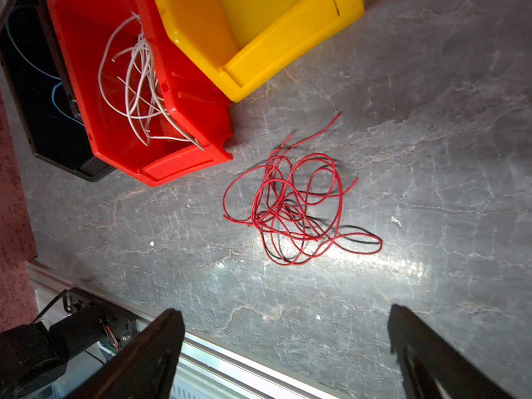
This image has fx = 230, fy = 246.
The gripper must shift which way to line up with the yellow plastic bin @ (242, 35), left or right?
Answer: left
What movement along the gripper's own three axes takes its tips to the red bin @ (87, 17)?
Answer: 19.9 cm to the left; 13.3 cm up; 21.4 cm forward
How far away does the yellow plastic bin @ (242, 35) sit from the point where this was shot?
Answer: 21.7 cm
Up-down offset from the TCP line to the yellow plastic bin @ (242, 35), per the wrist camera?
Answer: 11.6 cm up
